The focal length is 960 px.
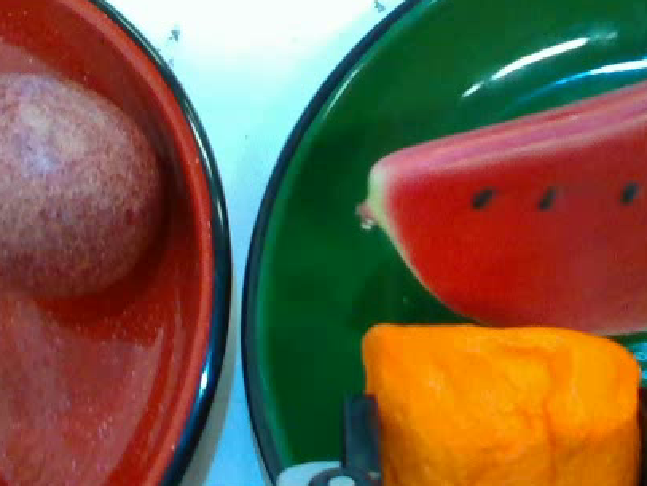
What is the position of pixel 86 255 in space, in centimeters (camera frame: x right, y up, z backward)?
(-6.4, -0.3, -26.1)

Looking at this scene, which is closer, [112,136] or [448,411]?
[448,411]

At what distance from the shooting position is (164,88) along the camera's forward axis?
276mm

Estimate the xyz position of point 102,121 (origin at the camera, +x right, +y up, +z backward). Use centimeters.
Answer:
(-6.0, 3.3, -26.6)

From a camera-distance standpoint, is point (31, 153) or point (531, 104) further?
point (531, 104)

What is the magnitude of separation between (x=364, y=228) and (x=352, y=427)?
0.118 meters

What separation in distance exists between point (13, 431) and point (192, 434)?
74mm

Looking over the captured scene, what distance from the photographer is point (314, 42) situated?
1.033 feet

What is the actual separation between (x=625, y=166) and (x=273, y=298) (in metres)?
0.097

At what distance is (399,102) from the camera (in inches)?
11.22

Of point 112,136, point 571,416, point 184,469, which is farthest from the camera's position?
point 112,136

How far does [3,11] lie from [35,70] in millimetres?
20

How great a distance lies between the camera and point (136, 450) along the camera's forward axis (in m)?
0.275

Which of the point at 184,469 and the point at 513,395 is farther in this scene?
the point at 184,469

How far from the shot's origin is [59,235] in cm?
25.5

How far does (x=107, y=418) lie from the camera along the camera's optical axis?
28.3 centimetres

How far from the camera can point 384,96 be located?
0.282 meters

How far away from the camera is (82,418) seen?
284mm

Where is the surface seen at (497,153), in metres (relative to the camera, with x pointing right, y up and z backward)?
(0.037, 0.019, -0.203)

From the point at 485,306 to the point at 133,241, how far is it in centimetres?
10.0

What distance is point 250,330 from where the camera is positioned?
0.252 m

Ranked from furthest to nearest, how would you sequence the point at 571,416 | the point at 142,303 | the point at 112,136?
the point at 142,303
the point at 112,136
the point at 571,416

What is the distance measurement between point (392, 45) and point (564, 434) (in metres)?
0.144
